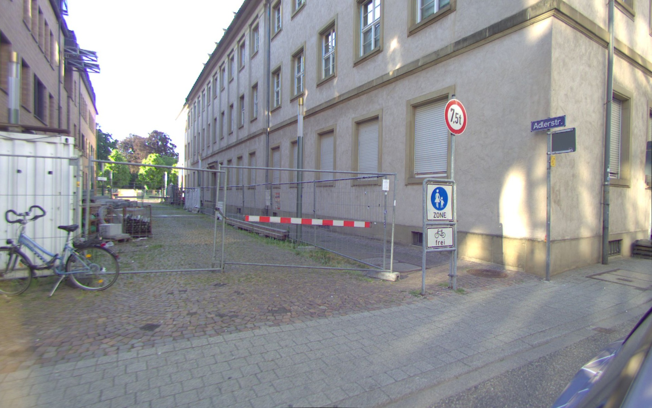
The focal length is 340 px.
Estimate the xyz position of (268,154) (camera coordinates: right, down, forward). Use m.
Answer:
(-3.13, -2.54, 19.75)

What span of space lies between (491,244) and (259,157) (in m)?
15.1

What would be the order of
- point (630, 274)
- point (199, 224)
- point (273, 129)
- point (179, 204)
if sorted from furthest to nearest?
point (179, 204) → point (273, 129) → point (199, 224) → point (630, 274)

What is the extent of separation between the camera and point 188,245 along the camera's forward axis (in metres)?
9.42

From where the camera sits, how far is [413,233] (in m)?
9.71

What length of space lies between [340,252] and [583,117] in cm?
628

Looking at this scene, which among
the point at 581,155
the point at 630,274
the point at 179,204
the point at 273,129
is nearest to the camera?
the point at 630,274

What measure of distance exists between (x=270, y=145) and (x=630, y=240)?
52.0 ft

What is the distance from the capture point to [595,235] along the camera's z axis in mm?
7625

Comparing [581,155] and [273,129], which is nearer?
[581,155]

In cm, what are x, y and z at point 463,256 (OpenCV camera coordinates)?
(346, 133, 823)

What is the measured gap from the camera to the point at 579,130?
7.11 meters

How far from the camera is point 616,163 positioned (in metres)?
8.51

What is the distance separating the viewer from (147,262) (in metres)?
6.85

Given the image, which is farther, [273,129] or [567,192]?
[273,129]

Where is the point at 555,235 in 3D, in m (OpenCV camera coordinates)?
(4.66, 0.67, 6.72)

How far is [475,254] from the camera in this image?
26.1ft

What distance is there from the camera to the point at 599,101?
7662mm

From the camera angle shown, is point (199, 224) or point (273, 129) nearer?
point (199, 224)

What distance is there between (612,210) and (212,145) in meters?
29.9

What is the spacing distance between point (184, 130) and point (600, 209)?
164 ft

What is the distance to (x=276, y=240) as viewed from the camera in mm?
10577

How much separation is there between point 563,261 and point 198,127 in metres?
38.2
